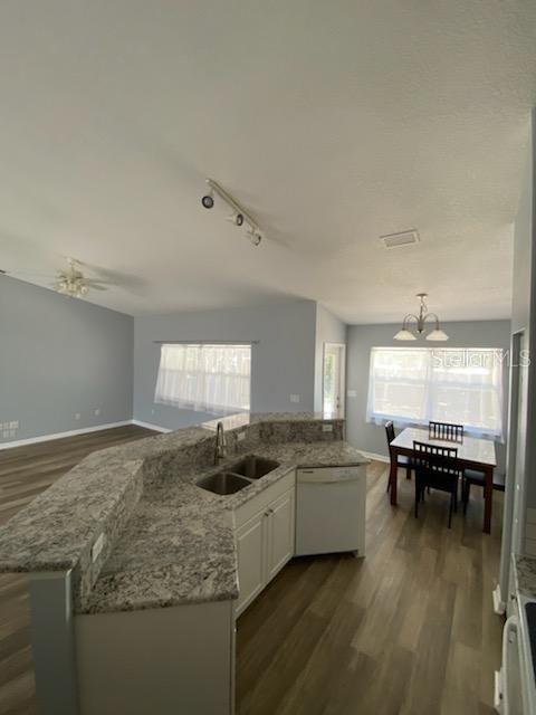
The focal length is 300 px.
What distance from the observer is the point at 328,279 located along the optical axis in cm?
339

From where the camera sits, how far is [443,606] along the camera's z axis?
82.4 inches

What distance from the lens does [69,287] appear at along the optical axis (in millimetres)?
4027

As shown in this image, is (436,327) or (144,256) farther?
(436,327)

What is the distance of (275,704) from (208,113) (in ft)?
9.71

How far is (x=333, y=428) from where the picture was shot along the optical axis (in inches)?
119

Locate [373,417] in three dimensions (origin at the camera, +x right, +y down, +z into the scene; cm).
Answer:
(184, 104, 516)

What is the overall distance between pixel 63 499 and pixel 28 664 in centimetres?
122

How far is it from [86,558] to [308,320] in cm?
375

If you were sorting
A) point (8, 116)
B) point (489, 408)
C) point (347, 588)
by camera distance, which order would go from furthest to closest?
1. point (489, 408)
2. point (347, 588)
3. point (8, 116)

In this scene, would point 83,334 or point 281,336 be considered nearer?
point 281,336

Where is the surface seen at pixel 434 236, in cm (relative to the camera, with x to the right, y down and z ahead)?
(127, -92, 224)

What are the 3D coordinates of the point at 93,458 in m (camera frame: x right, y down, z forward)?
(-1.06, 0.61, 1.79)

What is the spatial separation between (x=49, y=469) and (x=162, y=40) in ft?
16.9

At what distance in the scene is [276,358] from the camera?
4711 millimetres

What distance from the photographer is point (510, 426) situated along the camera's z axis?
1887 millimetres

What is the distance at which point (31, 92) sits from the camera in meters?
1.54

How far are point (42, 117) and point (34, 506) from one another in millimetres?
2068

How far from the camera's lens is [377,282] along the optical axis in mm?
3225

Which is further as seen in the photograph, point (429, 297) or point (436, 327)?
point (436, 327)

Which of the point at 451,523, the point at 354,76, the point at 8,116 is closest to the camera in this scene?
the point at 354,76

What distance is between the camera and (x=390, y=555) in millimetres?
2615

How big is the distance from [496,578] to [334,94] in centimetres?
348
